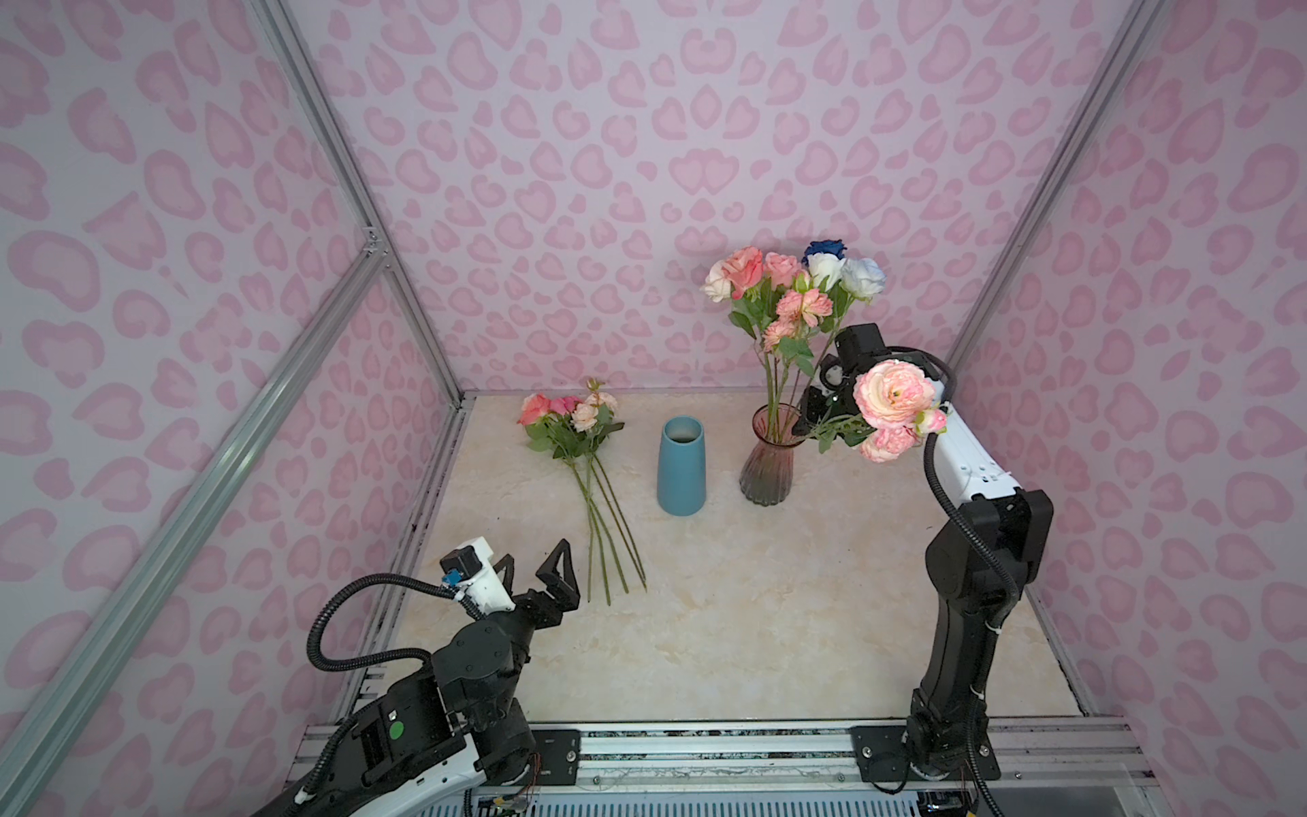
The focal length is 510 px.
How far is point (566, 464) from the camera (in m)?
1.081
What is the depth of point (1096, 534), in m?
0.832
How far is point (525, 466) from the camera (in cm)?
109.5
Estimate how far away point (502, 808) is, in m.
0.730
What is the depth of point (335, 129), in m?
0.803
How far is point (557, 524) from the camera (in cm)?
100.5
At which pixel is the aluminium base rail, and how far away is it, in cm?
(566, 769), 73.7 cm
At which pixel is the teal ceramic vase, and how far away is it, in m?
(681, 471), 0.933 m
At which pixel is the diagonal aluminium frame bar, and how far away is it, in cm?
(160, 563), 52.7 cm
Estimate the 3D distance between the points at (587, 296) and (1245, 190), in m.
0.984
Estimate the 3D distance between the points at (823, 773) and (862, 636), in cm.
22.2
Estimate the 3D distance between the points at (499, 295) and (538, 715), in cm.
79.2
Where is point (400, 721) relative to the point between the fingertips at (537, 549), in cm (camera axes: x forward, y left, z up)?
-19.0, 8.3, -12.4
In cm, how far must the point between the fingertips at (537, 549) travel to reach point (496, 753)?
25.0
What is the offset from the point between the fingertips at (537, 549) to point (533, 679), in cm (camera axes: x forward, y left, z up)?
14.1, 4.4, -24.2
